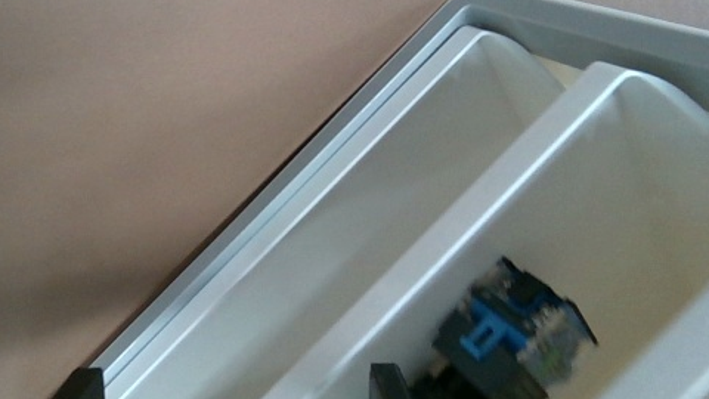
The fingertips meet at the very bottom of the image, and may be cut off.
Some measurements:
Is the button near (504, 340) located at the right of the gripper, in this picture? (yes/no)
Yes
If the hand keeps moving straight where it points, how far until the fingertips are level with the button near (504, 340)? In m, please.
0.010
